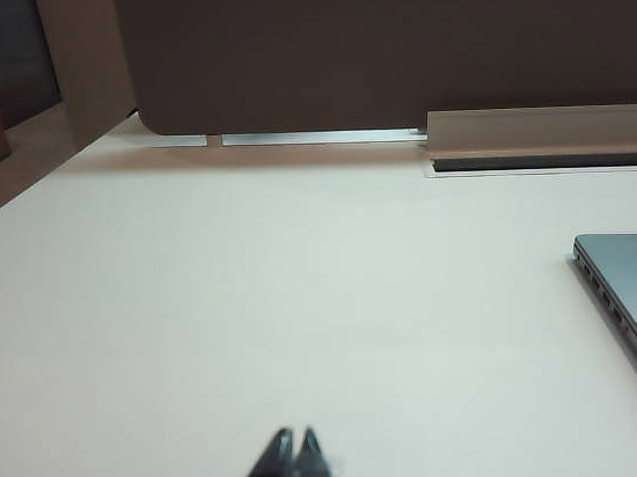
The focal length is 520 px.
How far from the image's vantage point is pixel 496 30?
2.263 feet

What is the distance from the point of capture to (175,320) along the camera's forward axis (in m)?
0.42

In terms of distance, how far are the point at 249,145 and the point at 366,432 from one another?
0.59m

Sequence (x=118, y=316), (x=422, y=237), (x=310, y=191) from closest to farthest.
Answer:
(x=118, y=316)
(x=422, y=237)
(x=310, y=191)

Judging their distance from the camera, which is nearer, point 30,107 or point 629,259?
point 629,259

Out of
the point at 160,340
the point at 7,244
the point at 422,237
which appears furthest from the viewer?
the point at 7,244

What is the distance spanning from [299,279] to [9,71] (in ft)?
11.40

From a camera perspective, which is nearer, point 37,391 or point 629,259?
point 37,391

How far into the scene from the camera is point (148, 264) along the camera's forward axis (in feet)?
1.64

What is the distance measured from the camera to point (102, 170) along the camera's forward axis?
0.74m

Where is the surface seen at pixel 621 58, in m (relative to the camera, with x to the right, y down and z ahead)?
(0.410, -0.244, 0.693)

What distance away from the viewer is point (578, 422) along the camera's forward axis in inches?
11.68

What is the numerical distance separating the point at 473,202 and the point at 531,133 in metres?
0.22

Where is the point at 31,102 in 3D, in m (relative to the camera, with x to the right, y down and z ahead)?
(-1.734, -0.826, 3.308)

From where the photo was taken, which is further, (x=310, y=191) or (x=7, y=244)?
(x=310, y=191)

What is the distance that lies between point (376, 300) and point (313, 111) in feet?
1.40

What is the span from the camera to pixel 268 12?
0.70 metres

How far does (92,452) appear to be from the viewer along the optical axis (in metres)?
0.31

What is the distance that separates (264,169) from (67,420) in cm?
44.1

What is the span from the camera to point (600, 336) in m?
0.36

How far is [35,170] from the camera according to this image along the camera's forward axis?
267.2cm

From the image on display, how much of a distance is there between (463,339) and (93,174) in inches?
22.35

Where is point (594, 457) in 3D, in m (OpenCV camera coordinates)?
(0.147, 0.117, 0.274)
